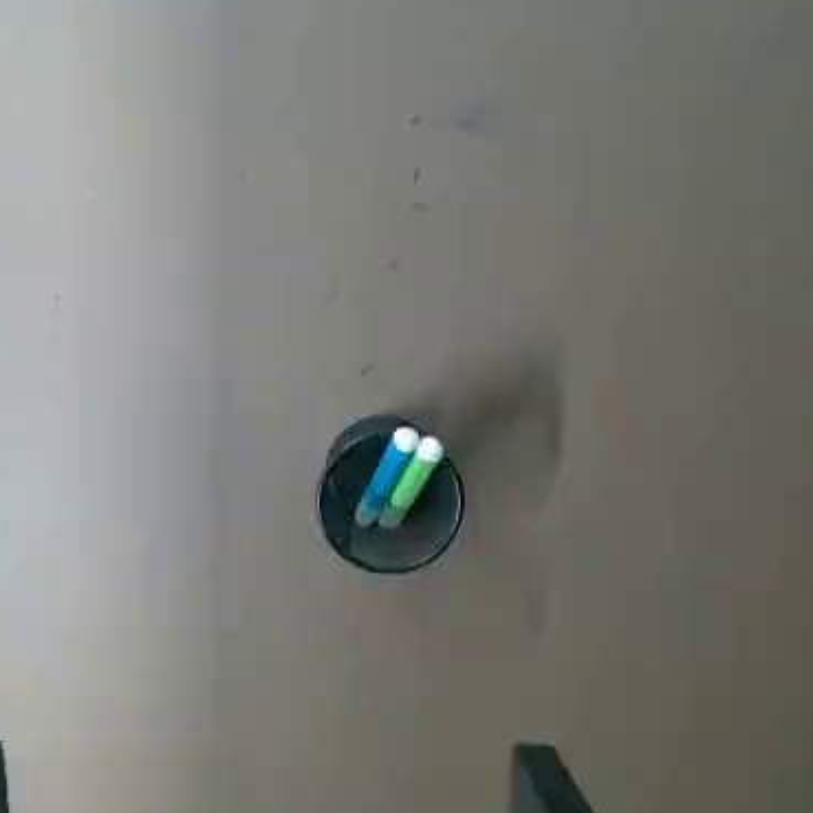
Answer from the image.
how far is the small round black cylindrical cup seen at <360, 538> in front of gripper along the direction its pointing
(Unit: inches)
Projected onto the approach axis, the distance from the fingertips to the small round black cylindrical cup seen at <360, 538> comes to 16 in.
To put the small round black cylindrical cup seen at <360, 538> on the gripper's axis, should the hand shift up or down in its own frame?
To aim directly at the small round black cylindrical cup seen at <360, 538>, the end effector must shift, in its own frame, down.
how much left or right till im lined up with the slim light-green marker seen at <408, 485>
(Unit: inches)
The lateral shift required before the jaws line up with the slim light-green marker seen at <408, 485> is 3 in to the right.
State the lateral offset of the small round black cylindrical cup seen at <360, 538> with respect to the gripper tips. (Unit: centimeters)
Measured sideways from the fingers, the position of the small round black cylindrical cup seen at <360, 538> is 4 cm to the right.
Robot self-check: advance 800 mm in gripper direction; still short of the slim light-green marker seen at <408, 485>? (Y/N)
N
